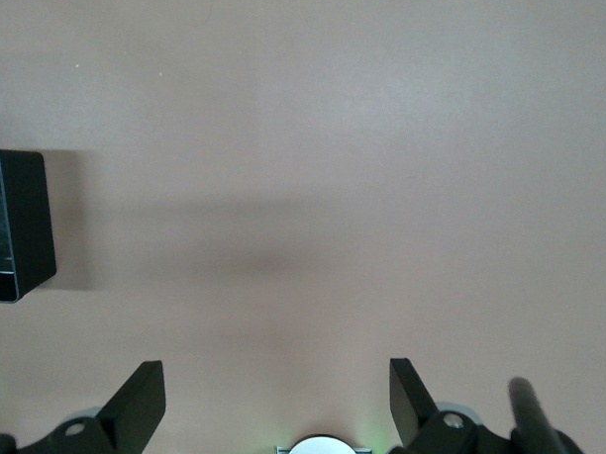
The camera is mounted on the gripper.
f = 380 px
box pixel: x=20, y=225
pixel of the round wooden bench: Not visible
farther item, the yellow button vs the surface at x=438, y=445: Not in view
